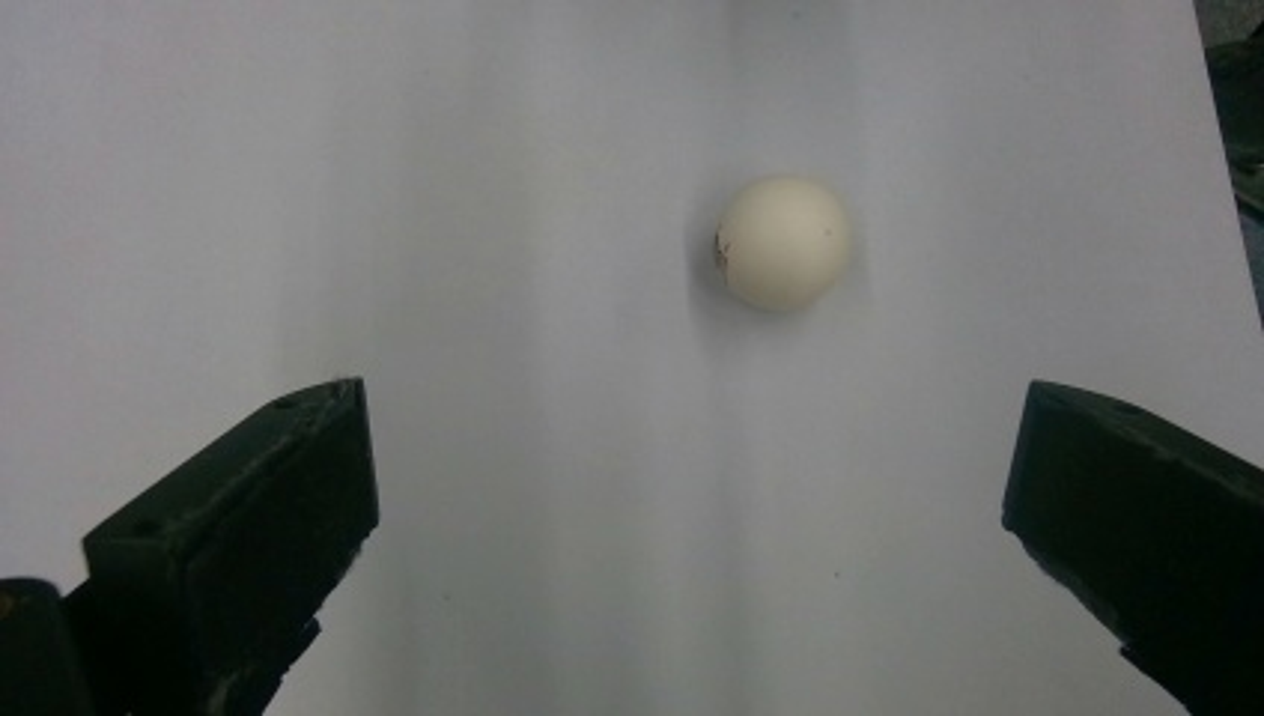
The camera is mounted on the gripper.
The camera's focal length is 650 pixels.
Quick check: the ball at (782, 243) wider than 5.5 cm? No
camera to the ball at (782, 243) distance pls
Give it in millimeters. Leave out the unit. 181
